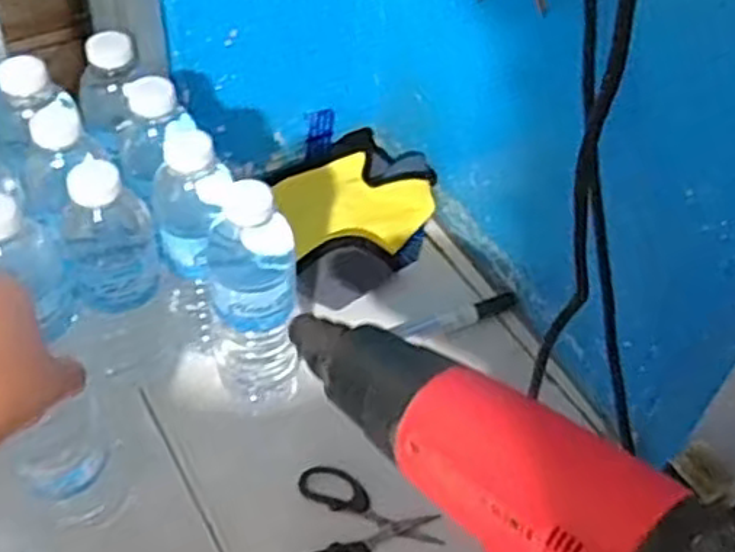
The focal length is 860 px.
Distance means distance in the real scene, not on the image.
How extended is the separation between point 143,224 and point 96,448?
0.569ft

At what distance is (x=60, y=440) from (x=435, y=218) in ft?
1.244

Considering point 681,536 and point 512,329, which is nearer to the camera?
point 681,536

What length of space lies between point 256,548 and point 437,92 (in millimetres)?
398

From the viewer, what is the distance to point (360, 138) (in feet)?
2.860

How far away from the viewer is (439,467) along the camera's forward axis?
0.415 meters

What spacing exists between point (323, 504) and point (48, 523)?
0.191 metres

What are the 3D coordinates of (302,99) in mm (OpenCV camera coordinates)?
(-60, -164, 795)

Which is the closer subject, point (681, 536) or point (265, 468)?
point (681, 536)

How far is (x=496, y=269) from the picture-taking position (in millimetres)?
763

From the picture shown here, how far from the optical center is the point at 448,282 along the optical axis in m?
0.773

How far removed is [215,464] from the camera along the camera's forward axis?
0.648 metres

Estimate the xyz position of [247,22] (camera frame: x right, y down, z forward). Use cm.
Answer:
(-9.8, -20.7, 69.7)

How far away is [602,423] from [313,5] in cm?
42.1

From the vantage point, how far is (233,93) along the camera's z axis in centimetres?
73.8

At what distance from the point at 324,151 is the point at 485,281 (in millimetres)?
206

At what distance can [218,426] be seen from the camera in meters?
0.664

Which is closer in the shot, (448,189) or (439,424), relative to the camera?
(439,424)

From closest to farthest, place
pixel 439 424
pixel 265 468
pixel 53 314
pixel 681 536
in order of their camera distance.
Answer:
pixel 681 536
pixel 439 424
pixel 53 314
pixel 265 468

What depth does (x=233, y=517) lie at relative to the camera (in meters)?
0.626

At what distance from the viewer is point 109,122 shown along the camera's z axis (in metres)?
0.649

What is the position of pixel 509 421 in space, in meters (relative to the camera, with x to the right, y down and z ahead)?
(0.069, 0.071, 0.419)

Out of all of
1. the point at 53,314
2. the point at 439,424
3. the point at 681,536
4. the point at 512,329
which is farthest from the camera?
the point at 512,329
